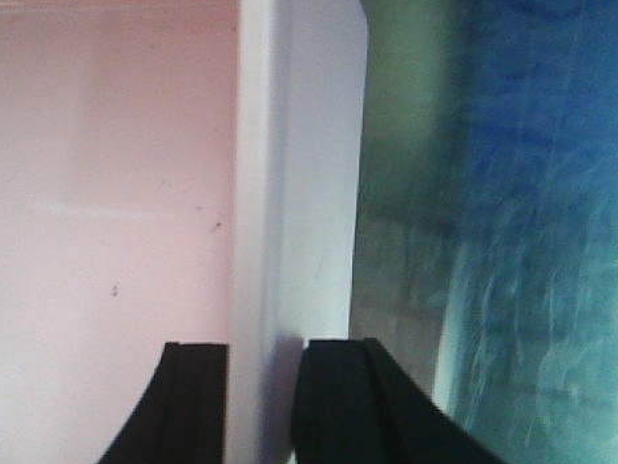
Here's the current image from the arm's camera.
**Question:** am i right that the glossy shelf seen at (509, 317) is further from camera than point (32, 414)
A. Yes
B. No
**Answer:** A

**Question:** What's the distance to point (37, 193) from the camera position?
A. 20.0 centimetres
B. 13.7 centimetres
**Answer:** A

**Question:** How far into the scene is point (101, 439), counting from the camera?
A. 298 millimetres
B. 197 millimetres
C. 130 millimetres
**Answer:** B

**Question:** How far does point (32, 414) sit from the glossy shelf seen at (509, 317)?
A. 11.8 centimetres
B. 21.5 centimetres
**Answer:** B

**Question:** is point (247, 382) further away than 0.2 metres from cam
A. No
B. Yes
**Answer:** A

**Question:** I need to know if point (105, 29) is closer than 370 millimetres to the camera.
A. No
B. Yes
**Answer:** B

